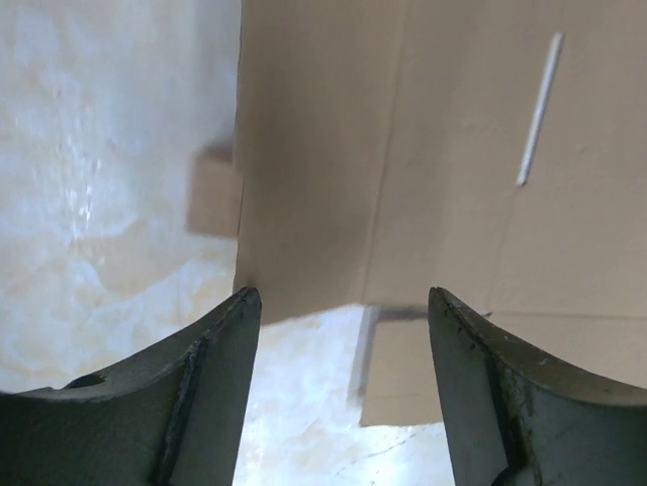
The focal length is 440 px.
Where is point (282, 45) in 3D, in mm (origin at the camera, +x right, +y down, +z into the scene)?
(-14, -70, 155)

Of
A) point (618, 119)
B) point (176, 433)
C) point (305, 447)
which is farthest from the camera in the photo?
point (305, 447)

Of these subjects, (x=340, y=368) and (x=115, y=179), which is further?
(x=340, y=368)

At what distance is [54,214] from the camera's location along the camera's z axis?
0.542 ft

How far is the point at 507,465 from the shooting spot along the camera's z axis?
0.075 m

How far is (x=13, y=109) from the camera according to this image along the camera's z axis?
5.99 inches

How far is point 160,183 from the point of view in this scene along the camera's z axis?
166 mm

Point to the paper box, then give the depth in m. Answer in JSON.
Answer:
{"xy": [514, 162], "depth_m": 0.181}

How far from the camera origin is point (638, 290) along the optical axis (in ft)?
0.694

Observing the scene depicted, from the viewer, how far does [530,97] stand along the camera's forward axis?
17.3cm

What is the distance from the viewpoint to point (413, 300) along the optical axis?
0.197 metres

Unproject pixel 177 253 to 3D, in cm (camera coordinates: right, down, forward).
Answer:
(-5.8, 0.4, 17.6)

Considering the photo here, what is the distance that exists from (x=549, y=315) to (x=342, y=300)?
105 mm

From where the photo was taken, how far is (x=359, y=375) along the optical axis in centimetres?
20.7

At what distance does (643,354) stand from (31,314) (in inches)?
11.58

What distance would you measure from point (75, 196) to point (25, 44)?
52mm

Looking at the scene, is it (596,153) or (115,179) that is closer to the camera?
(115,179)

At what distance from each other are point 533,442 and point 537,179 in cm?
14.7
